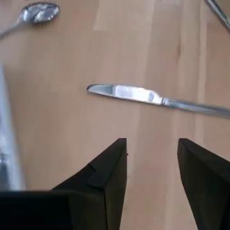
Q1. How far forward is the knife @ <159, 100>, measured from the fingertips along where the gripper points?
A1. 20.3 cm ahead.

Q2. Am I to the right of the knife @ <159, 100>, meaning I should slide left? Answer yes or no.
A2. No.

